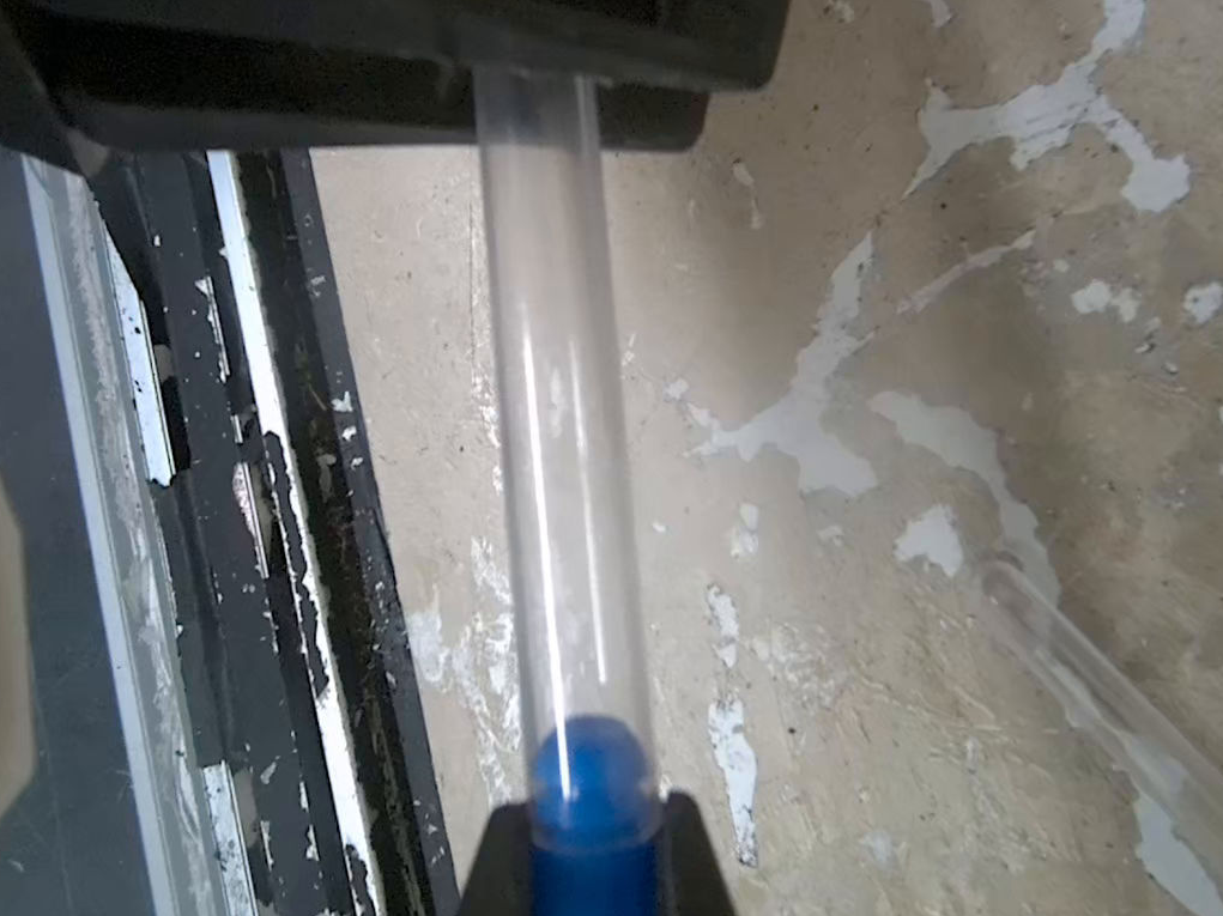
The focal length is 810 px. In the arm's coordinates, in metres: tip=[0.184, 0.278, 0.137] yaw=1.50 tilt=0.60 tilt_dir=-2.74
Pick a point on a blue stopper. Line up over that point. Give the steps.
Blue stopper: at (593, 907)
Where the gripper would land: (585, 848)
Gap right in the picture ≈ 0.005 m
Gap up in the picture ≈ 0.000 m
Picture right, in the arm's axes = (cos(yaw), sin(yaw)) = (cos(1.50), sin(1.50)) = (0.071, 0.997)
Picture up, in the arm's axes = (-sin(yaw), cos(yaw)) = (-0.997, 0.071)
Move = gap right * picture right + gap up * picture up = 0.005 * (0.071, 0.997) + 0.000 * (-0.997, 0.071) = (0.000, 0.005) m
New position = tip + move = (0.184, 0.278) + (0.000, 0.005) = (0.184, 0.283) m
Length of the move = sqrt(0.000^2 + 0.005^2) = 0.005 m
Lined up to begin with (within 0.02 m)? 0.005 < 0.02, so yes
